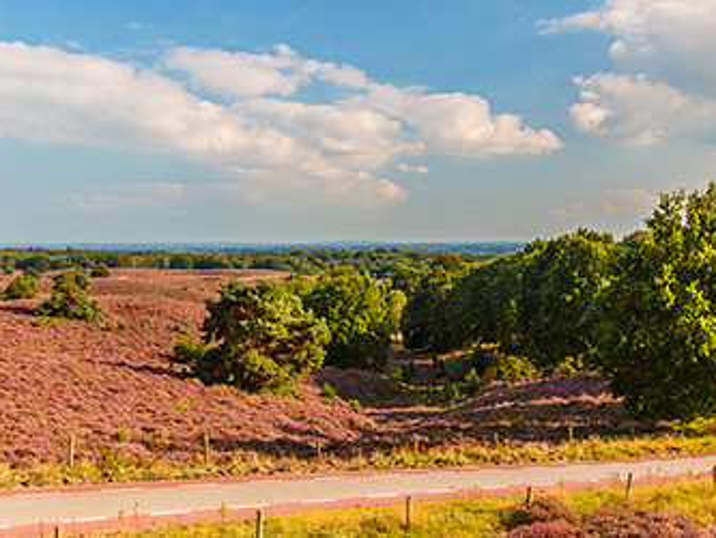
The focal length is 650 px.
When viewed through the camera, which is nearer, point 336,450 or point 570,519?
point 570,519

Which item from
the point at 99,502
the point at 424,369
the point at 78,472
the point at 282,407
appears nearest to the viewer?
the point at 99,502

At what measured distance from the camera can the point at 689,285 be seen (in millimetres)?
29035

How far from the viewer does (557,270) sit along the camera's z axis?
190ft

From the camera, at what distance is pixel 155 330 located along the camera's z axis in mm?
57663

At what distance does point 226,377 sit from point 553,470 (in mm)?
25597

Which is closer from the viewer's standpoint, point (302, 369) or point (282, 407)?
point (282, 407)

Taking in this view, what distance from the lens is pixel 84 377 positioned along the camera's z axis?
40.8m

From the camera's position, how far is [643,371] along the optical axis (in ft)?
103

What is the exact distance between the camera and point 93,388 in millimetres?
39254

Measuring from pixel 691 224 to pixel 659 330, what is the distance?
8.71 meters

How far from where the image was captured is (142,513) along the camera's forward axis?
2008 cm

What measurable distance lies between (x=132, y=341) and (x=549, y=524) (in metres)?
41.5

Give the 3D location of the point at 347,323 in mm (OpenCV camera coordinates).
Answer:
(-836, 6195, 74191)

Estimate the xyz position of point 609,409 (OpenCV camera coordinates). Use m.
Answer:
(16.96, 9.52, 41.63)

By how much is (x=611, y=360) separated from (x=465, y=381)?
1299 inches

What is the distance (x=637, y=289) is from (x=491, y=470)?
38.1ft

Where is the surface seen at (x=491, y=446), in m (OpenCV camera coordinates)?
(6.80, 8.96, 32.10)

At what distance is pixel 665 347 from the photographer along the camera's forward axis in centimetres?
2904

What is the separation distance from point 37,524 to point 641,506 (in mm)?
17088

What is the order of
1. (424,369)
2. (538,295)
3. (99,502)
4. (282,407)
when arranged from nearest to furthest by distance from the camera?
(99,502), (282,407), (538,295), (424,369)

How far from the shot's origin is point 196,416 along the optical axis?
37.2m

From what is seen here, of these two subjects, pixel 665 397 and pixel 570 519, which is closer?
pixel 570 519
